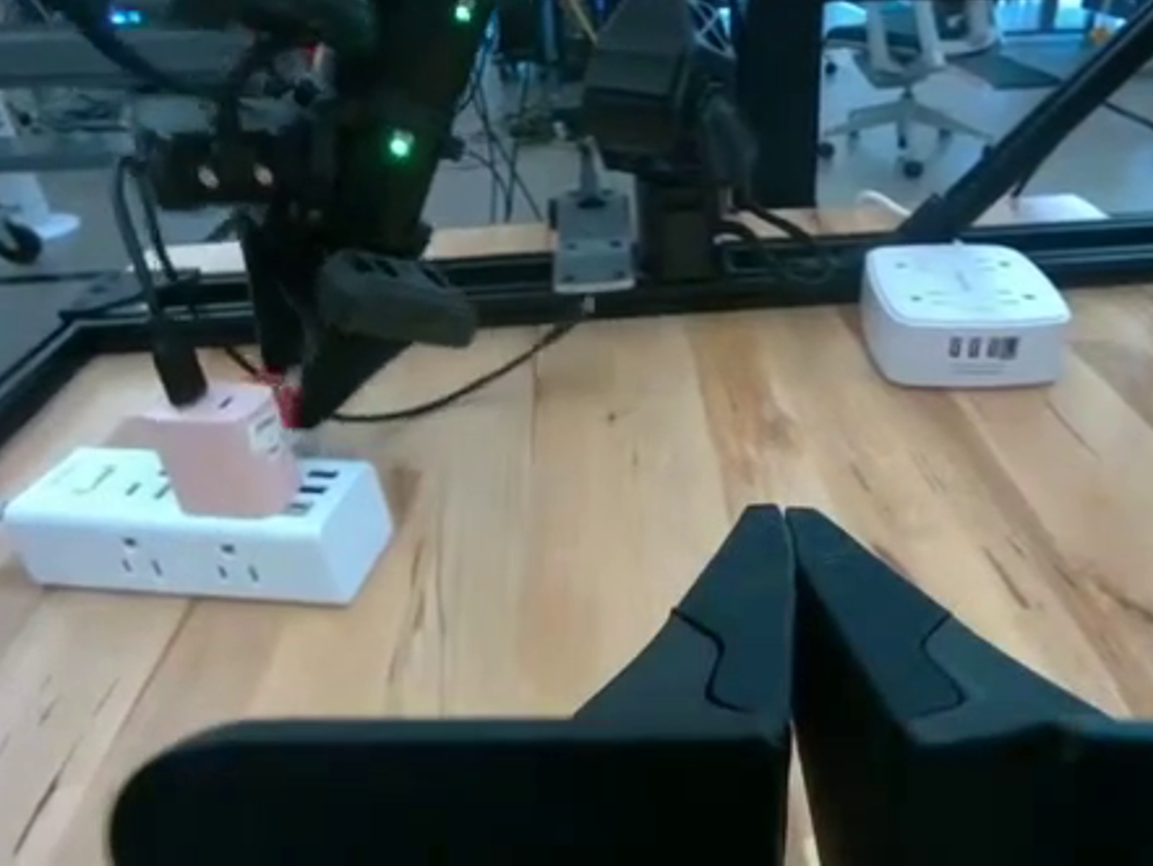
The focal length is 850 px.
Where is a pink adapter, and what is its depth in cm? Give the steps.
Pixel: (228, 449)
Edge pixels: (187, 407), (230, 514)
Apparent size = √((230 - 187)² + (514 - 407)²) = 115 px
True size ≈ 4.2 cm
Depth = focal length × true size / apparent size = 850 × 4.2 / 115 = 31.0 cm
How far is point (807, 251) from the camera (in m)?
0.566
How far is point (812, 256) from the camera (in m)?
0.560
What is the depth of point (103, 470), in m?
0.336
